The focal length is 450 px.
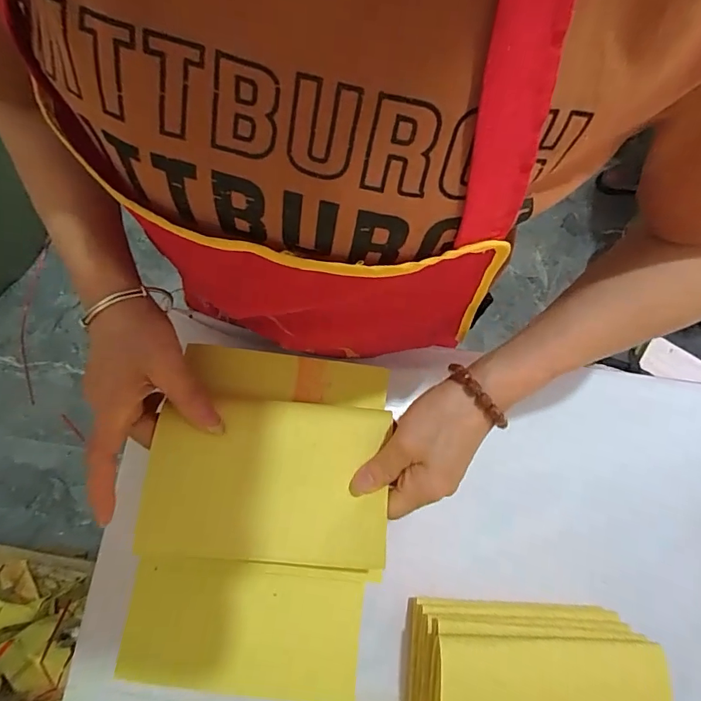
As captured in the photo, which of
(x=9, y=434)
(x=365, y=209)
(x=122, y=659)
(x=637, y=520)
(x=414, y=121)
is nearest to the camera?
(x=414, y=121)

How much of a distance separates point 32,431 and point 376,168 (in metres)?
1.475

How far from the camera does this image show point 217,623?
0.301 m

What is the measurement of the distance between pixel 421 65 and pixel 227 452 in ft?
0.811

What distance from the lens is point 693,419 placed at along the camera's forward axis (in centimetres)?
44.1

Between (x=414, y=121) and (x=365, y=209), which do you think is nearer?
(x=414, y=121)

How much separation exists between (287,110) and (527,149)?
0.084 m

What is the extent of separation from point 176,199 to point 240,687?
0.312m

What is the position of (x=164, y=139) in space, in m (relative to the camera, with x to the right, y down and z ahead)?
(-0.068, -0.077, 0.162)

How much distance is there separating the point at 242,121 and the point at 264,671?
332 mm

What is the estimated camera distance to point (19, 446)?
1249 millimetres

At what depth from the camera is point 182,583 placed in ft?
0.999

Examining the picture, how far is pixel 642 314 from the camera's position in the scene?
0.273 meters

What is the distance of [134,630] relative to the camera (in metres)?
0.292

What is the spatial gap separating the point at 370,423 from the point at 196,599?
0.564 ft

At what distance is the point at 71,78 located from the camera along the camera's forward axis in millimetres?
159

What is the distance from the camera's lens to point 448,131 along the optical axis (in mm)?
147

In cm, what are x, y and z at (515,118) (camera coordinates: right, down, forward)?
(5.3, -7.4, 14.5)

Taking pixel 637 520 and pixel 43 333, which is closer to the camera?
pixel 637 520

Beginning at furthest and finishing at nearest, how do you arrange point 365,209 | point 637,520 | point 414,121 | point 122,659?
point 637,520 → point 122,659 → point 365,209 → point 414,121

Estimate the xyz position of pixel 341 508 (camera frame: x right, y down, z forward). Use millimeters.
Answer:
(-6, 108, 302)

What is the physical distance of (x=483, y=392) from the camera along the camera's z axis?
0.883ft
